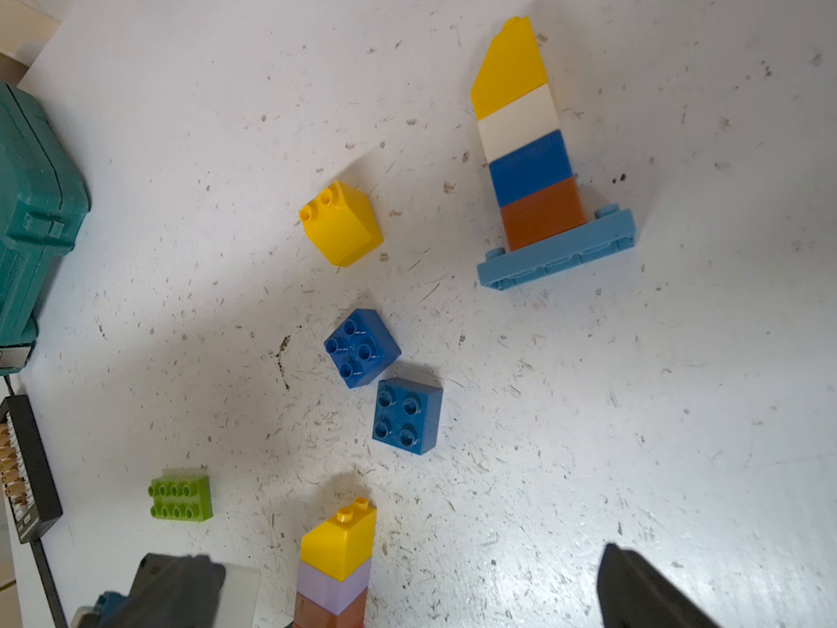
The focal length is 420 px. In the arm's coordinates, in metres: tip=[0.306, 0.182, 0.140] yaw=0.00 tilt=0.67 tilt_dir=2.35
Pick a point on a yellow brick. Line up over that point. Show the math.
Yellow brick: at (341, 224)
Where the gripper would land: (527, 451)
Offset right in the image ~ -0.098 m
Offset up in the image ~ 0.114 m
Image right, in the arm's axes = (cos(yaw), sin(yaw)) = (cos(0.00), sin(0.00)) = (1.000, 0.000)
Image up, in the arm's axes = (-sin(yaw), cos(yaw)) = (0.000, 1.000)
Move = offset right * image right + offset up * image up = -0.098 * (1.000, 0.000) + 0.114 * (0.000, 1.000) = (-0.098, 0.114) m
New position = tip + move = (0.306, 0.182) + (-0.098, 0.114) = (0.208, 0.296) m
Length of the move = sqrt((-0.098)**2 + 0.114**2) = 0.150 m
Lined up already (within 0.02 m)? 0.150 >= 0.02, so no
